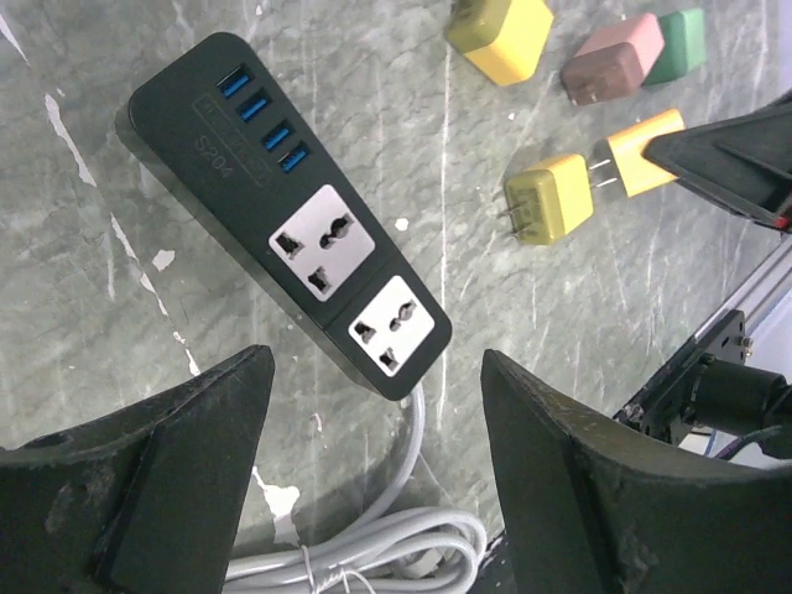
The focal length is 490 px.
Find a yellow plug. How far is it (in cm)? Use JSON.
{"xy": [499, 34], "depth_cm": 22.7}
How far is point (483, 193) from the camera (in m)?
0.273
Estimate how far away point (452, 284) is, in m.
0.269
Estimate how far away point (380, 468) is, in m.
0.259
